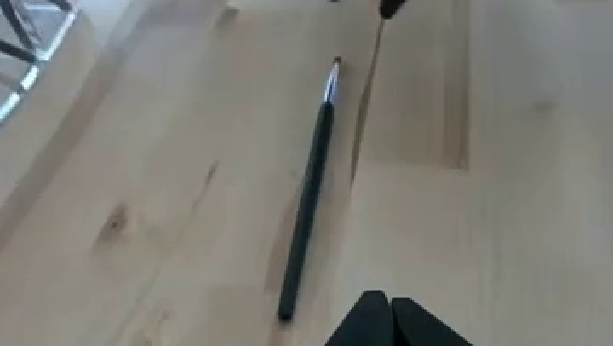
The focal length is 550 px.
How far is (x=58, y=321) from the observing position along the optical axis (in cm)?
17.7

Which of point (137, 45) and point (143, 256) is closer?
point (143, 256)

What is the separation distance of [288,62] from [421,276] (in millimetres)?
135

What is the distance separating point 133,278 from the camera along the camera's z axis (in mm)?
186

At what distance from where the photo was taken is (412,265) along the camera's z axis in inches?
7.10

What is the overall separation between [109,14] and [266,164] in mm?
153

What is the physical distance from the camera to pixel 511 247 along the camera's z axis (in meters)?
0.182

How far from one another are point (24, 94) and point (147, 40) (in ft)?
0.210

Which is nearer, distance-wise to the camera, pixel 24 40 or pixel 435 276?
pixel 435 276

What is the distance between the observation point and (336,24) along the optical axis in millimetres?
291

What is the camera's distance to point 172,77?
0.268m

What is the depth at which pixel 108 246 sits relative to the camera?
198 millimetres

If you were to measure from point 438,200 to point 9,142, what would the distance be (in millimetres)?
180

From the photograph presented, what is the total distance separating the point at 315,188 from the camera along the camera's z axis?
0.683 ft

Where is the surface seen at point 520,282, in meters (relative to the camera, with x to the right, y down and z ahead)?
(0.069, 0.035, 0.172)

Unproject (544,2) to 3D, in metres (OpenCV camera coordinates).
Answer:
(0.126, -0.090, 0.292)

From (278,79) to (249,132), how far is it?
0.038 meters

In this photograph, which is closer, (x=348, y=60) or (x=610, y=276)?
(x=610, y=276)

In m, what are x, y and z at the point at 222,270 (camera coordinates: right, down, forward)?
(-0.028, 0.033, 0.186)

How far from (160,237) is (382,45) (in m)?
0.145

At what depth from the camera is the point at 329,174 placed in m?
0.214

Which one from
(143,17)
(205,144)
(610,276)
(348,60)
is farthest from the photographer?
(143,17)

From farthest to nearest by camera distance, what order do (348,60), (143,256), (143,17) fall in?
1. (143,17)
2. (348,60)
3. (143,256)
